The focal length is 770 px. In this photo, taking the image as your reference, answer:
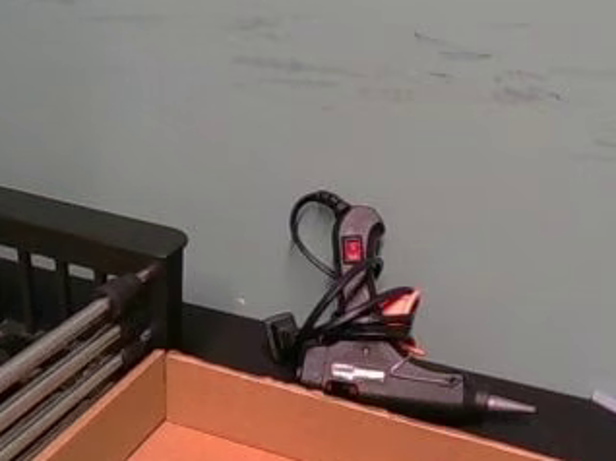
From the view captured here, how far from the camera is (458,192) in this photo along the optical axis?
1.324ft

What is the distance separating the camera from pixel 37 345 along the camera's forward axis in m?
0.293

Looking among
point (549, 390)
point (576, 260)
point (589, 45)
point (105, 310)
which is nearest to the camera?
point (105, 310)

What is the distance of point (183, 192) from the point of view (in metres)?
0.470

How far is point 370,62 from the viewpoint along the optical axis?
0.399 metres

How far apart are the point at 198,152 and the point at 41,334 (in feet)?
0.443

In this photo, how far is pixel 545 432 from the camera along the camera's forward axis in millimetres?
387

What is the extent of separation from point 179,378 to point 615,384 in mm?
236

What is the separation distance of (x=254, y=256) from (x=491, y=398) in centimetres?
16.6

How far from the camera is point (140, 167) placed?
0.476m

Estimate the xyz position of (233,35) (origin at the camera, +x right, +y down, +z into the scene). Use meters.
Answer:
(-0.039, -0.103, 0.424)

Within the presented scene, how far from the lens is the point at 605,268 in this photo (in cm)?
38.8

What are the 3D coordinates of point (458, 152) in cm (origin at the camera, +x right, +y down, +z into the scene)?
(7.8, -4.0, 39.7)

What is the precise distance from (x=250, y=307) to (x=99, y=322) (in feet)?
0.526

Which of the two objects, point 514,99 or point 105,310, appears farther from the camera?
point 514,99

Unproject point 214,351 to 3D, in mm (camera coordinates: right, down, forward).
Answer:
(-54, 71, 445)

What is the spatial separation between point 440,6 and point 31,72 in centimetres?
25.4

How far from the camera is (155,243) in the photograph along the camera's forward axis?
0.366m

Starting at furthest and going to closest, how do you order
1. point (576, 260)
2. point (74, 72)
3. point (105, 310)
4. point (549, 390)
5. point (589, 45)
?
point (74, 72)
point (549, 390)
point (576, 260)
point (589, 45)
point (105, 310)

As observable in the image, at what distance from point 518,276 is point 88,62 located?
27.6 centimetres

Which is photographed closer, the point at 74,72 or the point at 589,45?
the point at 589,45

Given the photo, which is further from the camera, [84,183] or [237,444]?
[84,183]

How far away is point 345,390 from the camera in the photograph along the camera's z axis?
38.7 centimetres
